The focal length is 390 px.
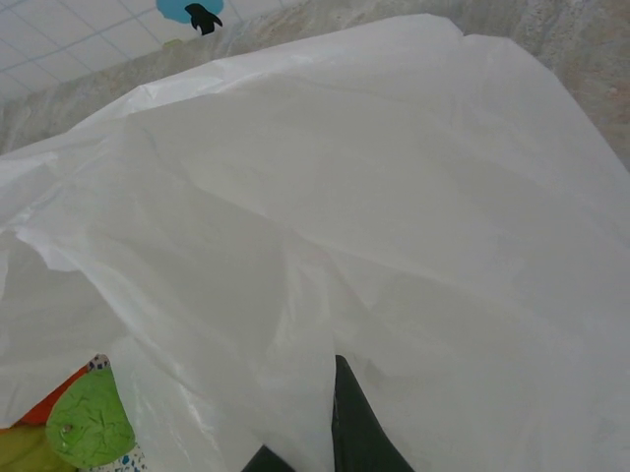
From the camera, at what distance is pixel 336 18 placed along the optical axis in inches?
15.49

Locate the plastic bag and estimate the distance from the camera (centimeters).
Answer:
(326, 197), 26.8 centimeters

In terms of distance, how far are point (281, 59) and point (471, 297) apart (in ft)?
0.714

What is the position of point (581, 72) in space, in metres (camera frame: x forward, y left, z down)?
(0.276, -0.190, -0.119)

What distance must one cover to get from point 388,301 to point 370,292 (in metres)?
0.012

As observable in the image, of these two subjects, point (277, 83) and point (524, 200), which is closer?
point (524, 200)

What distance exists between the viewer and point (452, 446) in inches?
8.53

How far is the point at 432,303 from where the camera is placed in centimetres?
23.9

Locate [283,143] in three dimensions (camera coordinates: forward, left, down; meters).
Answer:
(0.278, 0.026, -0.067)

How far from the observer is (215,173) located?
26.9cm

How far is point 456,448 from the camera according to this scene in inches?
8.51

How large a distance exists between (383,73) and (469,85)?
60 mm

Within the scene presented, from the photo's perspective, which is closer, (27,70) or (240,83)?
(240,83)

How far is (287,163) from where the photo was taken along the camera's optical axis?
274 millimetres

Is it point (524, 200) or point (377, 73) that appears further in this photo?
point (377, 73)

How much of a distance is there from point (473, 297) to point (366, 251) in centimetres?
7.2

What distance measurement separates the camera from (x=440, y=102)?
269 mm

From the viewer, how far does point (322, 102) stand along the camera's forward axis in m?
0.282
